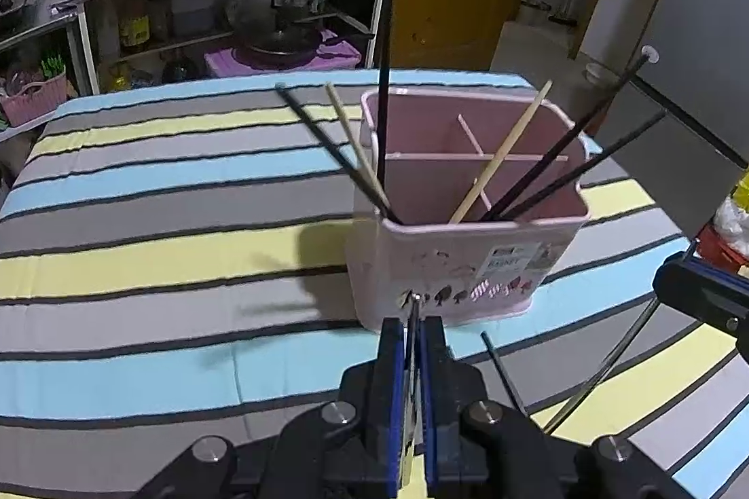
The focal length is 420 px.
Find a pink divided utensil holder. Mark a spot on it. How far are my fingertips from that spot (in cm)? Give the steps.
Where the fingertips would meet: pixel (408, 330), depth ≈ 13.1 cm
Pink divided utensil holder: pixel (470, 258), depth ≈ 25.4 cm
Ahead = object depth - fingertip depth = 25.4 - 13.1 = 12.3 cm
Right of the fingertips ≈ 3.8 cm
Down from the fingertips ≈ -1.2 cm
Distance = √(ahead² + right² + down²) = √(12.3² + 3.8² + (-1.2)²) = 12.9 cm
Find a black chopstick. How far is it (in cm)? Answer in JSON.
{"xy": [504, 370], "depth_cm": 28.5}
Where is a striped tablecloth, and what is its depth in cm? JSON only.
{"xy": [157, 258], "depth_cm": 29.1}
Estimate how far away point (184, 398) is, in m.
0.23
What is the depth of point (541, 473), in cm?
6.0
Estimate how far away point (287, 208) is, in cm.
35.5
